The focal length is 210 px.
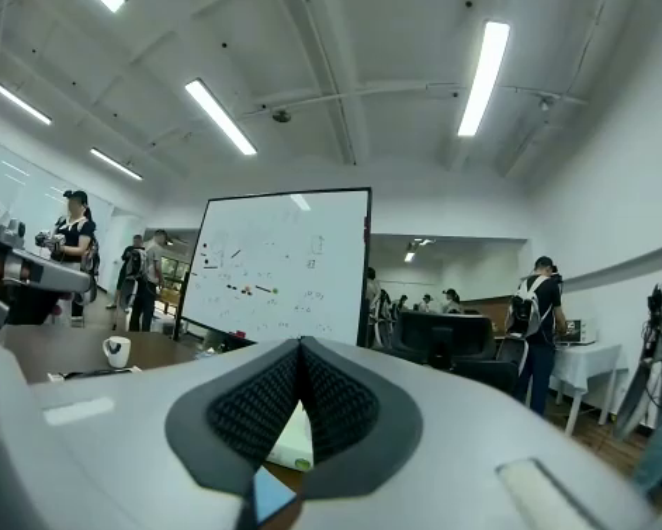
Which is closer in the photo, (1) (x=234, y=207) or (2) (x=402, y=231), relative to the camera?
(1) (x=234, y=207)

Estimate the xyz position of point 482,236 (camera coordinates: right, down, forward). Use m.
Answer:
(2.137, -0.340, 2.698)

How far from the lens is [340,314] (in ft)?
3.25

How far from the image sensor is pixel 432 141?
2692 millimetres

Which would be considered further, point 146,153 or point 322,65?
point 146,153

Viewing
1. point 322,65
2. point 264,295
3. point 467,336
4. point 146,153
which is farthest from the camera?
point 146,153

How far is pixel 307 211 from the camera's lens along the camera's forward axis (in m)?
1.14

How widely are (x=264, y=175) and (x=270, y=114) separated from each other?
129.4 centimetres

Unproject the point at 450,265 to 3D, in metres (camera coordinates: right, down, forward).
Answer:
(2.632, 0.044, 4.478)

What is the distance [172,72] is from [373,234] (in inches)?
143.97

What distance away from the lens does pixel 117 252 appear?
3966 mm

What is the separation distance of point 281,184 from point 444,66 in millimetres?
2979

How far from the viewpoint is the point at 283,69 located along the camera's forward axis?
71.52 inches

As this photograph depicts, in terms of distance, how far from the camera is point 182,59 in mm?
1491

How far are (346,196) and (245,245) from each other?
2.170 feet

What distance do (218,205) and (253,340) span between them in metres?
0.95

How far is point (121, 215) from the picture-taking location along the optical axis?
3.92 metres

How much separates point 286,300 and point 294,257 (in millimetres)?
224

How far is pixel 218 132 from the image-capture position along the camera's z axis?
115.07 inches

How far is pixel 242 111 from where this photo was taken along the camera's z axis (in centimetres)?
247.2

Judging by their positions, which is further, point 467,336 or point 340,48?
point 340,48

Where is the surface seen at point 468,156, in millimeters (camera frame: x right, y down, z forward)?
(2134, -1559, 2730)

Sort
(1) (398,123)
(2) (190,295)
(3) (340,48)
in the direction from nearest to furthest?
(2) (190,295) < (3) (340,48) < (1) (398,123)
